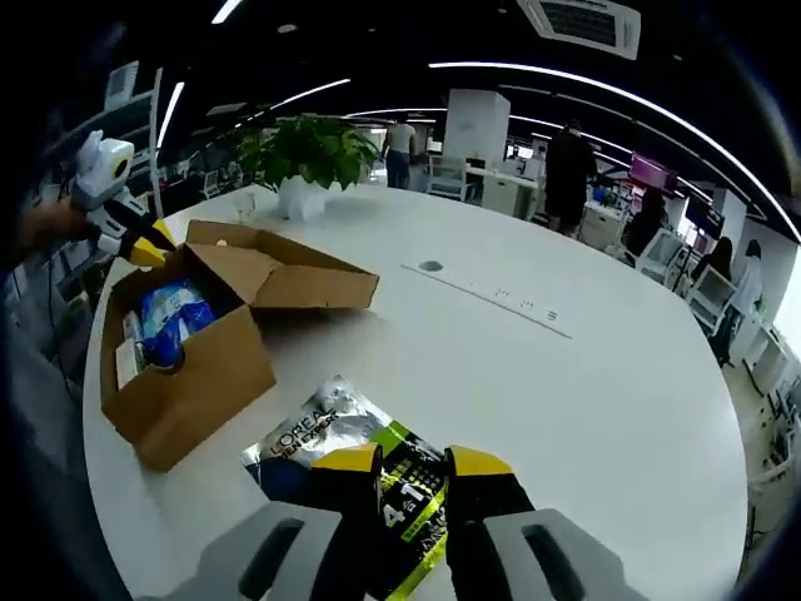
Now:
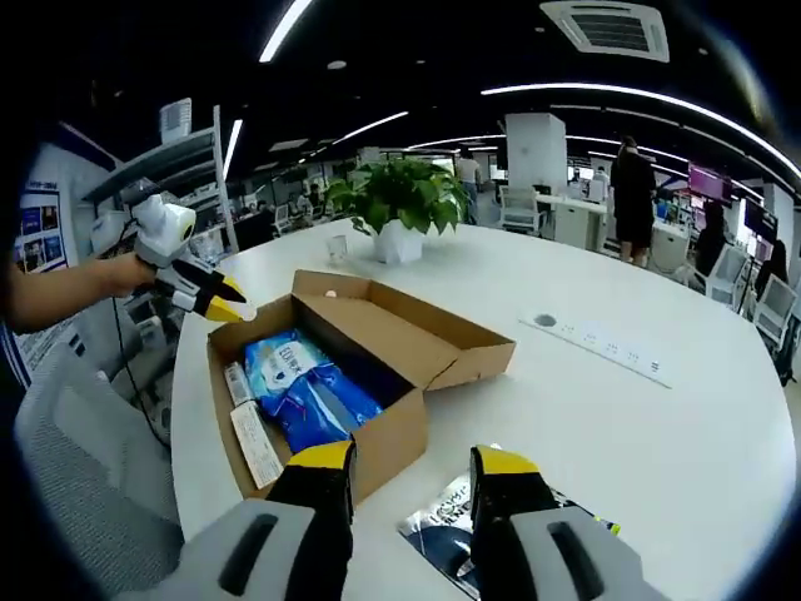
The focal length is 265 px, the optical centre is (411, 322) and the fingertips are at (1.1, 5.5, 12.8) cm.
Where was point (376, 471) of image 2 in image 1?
[217, 396]
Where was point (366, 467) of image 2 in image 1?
[198, 389]
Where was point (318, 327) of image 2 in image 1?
[202, 272]
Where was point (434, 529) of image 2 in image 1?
[273, 461]
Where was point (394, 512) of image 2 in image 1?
[239, 444]
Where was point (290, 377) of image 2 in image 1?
[170, 317]
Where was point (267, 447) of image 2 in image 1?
[133, 372]
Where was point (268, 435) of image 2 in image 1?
[140, 365]
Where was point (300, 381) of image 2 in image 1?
[174, 318]
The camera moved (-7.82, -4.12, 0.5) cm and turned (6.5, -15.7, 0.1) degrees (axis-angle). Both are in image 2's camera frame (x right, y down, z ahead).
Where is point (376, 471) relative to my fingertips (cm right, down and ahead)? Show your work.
Match in image 1: (217, 396)
Lens distortion: too large to triangulate
Depth ≈ 19.0 cm
Right of the camera ≈ -2.9 cm
Down from the camera ≈ 12.1 cm
From the fingertips = (right, down, depth) − fingertips = (-2.9, 12.1, 19.0) − (1.1, 5.5, 12.8) = (-4.0, 6.6, 6.2) cm
Would closing now pinch that exact spot? no
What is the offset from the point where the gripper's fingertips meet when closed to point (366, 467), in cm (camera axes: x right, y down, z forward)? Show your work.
Match in image 1: (198, 389)
Lens distortion: too large to triangulate
Depth ≈ 17.8 cm
Right of the camera ≈ -3.5 cm
Down from the camera ≈ 11.0 cm
From the fingertips = (right, down, depth) − fingertips = (-3.5, 11.0, 17.8) − (1.1, 5.5, 12.8) = (-4.6, 5.5, 5.0) cm
Would closing now pinch that exact spot? no
